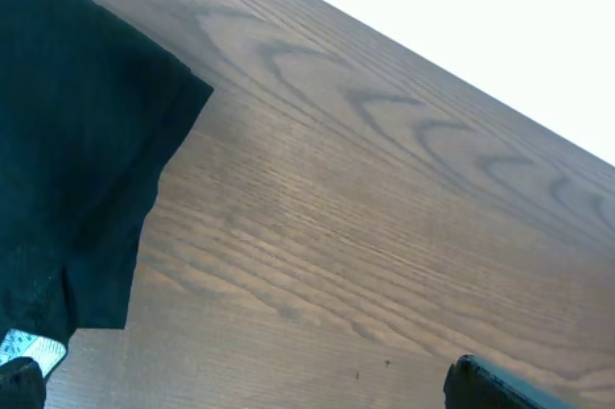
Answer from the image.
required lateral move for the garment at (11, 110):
left
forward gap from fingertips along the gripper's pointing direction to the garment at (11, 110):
19.3 cm
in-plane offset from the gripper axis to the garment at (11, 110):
14.3 cm to the left and 2.3 cm up
